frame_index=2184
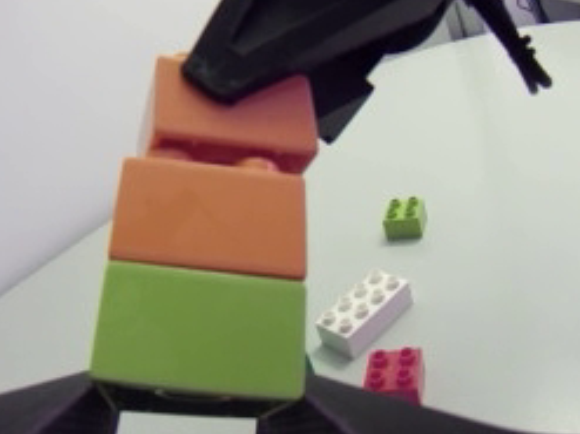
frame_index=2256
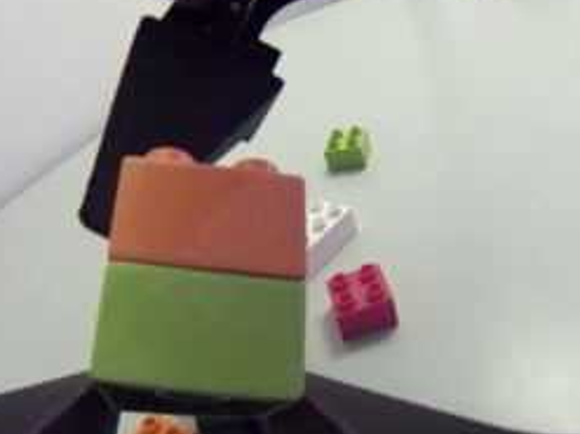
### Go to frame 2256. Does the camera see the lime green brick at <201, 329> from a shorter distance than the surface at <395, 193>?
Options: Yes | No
Yes

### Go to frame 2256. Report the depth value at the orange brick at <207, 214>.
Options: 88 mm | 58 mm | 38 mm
88 mm

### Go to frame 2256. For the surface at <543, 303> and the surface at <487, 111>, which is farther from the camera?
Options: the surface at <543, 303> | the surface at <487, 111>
the surface at <487, 111>

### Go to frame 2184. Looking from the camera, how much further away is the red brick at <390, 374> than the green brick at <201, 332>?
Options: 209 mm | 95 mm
209 mm

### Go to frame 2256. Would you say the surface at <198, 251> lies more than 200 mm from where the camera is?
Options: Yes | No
No

